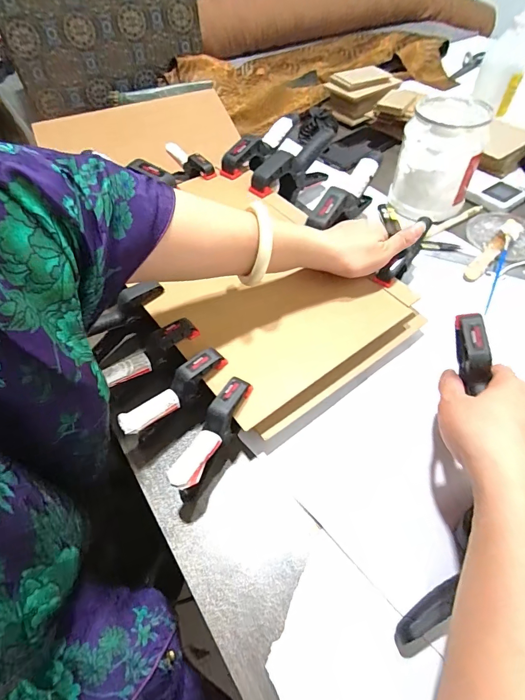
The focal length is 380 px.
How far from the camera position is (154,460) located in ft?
1.243

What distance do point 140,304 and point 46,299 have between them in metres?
0.186

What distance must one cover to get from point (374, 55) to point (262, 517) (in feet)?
3.932

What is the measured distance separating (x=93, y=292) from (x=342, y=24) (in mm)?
1438

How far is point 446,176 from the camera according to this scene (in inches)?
22.32

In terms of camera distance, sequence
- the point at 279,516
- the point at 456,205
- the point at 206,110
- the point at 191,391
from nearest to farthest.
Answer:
the point at 279,516 < the point at 191,391 < the point at 456,205 < the point at 206,110

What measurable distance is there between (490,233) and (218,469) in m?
0.541

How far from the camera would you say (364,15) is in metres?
1.247

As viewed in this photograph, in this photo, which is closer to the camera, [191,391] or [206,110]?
[191,391]

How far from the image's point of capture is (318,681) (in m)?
0.273

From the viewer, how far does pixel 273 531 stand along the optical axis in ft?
1.107

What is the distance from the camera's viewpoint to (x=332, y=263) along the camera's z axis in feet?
1.374

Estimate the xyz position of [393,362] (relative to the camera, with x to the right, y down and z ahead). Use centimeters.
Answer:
(15.3, 1.5, 44.4)

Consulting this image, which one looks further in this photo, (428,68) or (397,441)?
(428,68)

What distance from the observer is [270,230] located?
1.192 feet

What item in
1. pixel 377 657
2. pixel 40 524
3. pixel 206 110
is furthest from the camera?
pixel 206 110

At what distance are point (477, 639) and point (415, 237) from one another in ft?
1.253

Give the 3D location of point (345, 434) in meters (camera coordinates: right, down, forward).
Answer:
(0.085, 0.087, 0.391)

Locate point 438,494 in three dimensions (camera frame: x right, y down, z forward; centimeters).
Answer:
(16.3, 13.4, 35.1)

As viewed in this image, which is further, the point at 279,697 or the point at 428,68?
the point at 428,68

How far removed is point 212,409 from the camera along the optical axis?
34.3 centimetres

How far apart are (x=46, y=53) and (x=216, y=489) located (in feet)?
2.861

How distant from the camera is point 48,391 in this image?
0.264 meters
